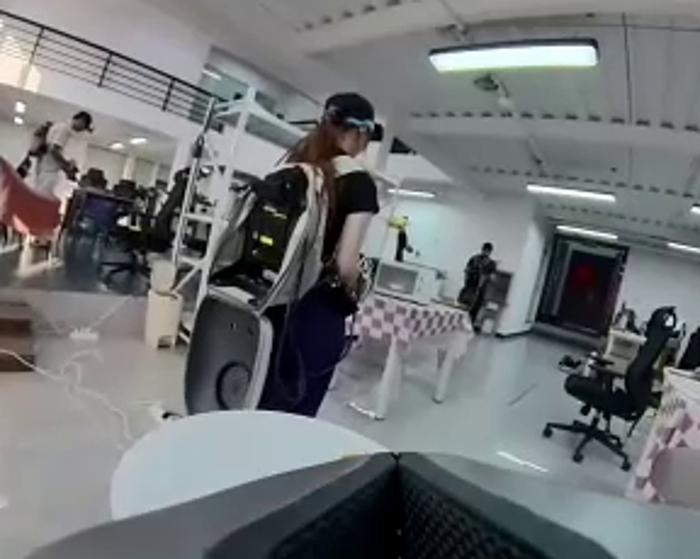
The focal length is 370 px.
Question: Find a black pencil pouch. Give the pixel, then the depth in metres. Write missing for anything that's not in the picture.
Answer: missing

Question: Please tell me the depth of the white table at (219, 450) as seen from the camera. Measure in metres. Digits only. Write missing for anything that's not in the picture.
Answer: 0.60

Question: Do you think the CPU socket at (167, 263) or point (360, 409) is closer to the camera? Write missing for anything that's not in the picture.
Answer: missing

